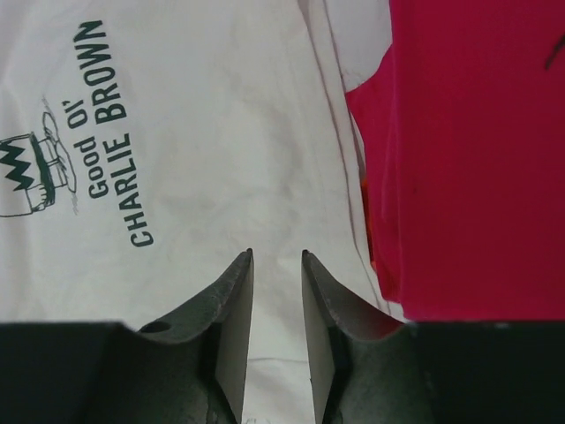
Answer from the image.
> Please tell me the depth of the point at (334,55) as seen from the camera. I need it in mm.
252 mm
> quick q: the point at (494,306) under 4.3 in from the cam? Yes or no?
no
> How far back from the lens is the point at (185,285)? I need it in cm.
30.7 cm
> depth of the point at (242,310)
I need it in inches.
4.1 in
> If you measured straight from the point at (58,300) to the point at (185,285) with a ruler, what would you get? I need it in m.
0.164 m
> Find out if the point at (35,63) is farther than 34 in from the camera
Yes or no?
no
